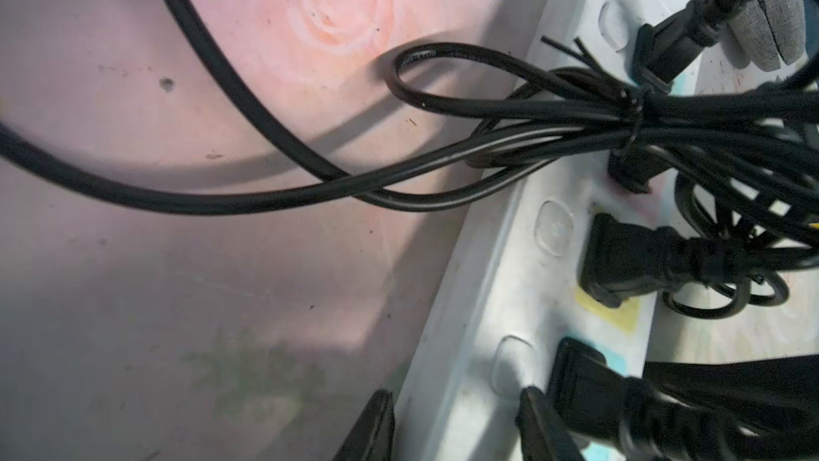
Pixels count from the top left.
What distance along the pointing axis separates the jaws from the white power strip? A rough figure will do.
10 millimetres
If you want to line up with the white power strip, is it a left or a right move?
A. right
B. left
A. right
In image space from the wrist cam, does the gripper go up or down toward the white power strip?
A. down
B. up
B. up
